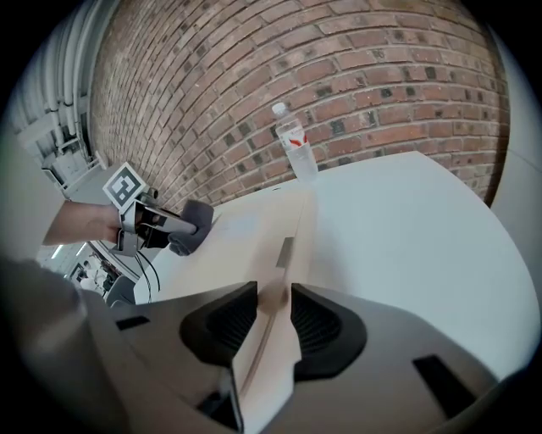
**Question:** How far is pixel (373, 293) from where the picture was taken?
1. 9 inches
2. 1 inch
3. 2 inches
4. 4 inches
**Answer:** 4. 4 inches

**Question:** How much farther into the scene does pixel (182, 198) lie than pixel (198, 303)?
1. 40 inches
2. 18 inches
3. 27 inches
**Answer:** 3. 27 inches

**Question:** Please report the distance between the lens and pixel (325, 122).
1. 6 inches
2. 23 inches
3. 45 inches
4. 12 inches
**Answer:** 4. 12 inches

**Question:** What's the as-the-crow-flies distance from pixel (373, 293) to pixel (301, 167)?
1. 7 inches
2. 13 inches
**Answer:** 2. 13 inches

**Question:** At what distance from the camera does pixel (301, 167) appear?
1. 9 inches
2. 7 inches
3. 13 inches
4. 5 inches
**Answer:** 3. 13 inches

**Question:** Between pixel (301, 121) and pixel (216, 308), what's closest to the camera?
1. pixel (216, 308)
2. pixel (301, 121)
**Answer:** 1. pixel (216, 308)

